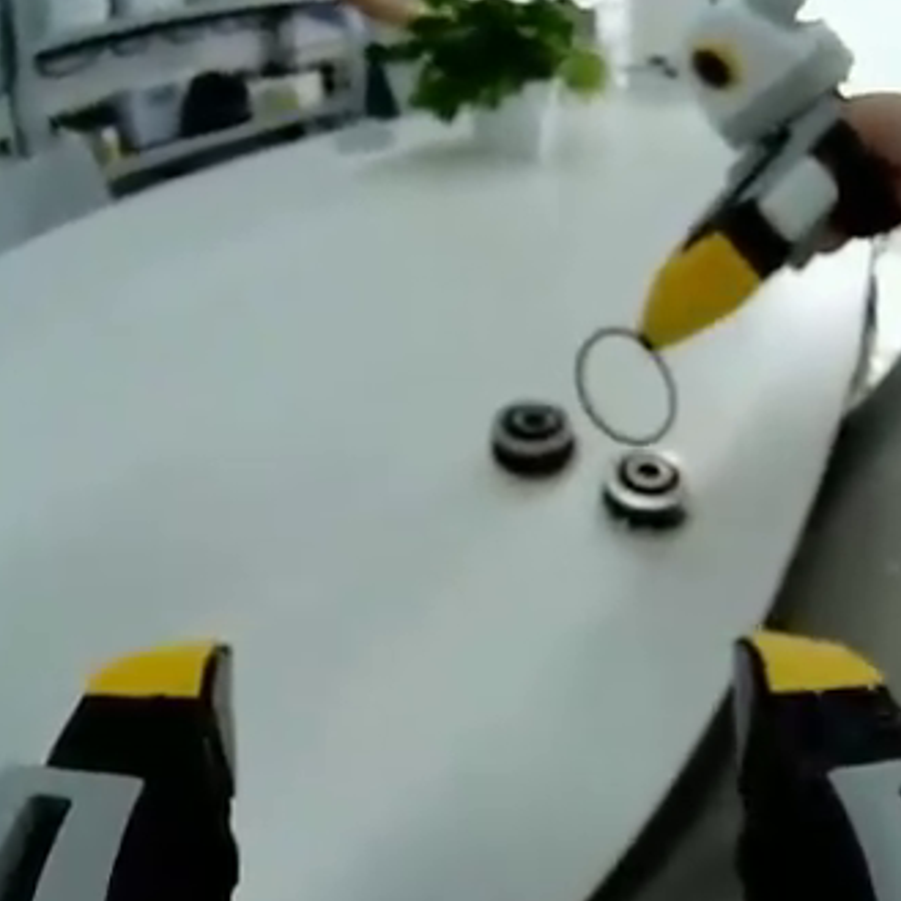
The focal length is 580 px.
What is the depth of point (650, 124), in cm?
119.4
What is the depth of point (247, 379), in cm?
37.9
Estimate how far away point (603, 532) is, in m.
0.25
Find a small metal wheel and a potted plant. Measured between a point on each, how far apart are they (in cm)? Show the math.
Small metal wheel: at (535, 431), depth ≈ 28.6 cm
Potted plant: at (491, 58), depth ≈ 78.9 cm
Gap in the image plane ≈ 50.8 cm
Depth gap = 78.9 - 28.6 = 50.3 cm
Total distance = √(gap in the image plane² + depth gap²) = √(50.8² + 50.3²) = 71.5 cm
